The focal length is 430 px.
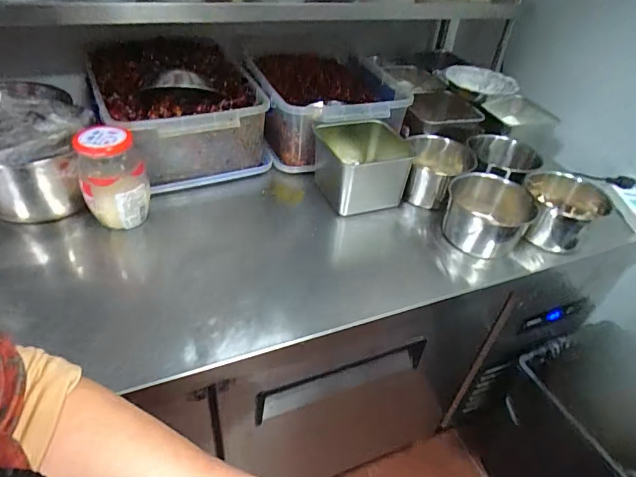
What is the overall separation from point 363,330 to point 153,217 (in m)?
0.421

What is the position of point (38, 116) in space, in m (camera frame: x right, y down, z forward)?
(-0.465, -0.203, 0.724)

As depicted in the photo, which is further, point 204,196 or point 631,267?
point 631,267

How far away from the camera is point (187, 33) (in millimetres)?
780

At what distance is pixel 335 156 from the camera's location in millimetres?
875

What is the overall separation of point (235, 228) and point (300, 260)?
0.137 metres

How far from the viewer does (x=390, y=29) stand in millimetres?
938

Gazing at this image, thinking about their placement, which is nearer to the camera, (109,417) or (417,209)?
(109,417)

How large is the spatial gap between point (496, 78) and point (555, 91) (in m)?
0.153

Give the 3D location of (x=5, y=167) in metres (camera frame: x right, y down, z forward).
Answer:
(-0.450, -0.103, 0.626)

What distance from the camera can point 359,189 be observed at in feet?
2.555

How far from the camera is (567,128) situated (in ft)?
3.332

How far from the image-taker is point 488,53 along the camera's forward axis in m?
1.074

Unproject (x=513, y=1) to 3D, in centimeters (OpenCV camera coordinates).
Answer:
(41.6, -50.3, 92.3)

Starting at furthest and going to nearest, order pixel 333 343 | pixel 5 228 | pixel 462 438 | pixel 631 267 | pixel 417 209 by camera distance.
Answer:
pixel 462 438 → pixel 631 267 → pixel 417 209 → pixel 5 228 → pixel 333 343

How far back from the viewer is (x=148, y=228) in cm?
74.1

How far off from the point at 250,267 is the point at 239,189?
16.9cm

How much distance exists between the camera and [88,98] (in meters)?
0.907

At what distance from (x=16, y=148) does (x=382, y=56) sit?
0.843m

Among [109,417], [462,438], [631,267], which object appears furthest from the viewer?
[462,438]

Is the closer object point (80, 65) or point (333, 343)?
point (333, 343)

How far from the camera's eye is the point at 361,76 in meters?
0.998

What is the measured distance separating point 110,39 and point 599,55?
957mm
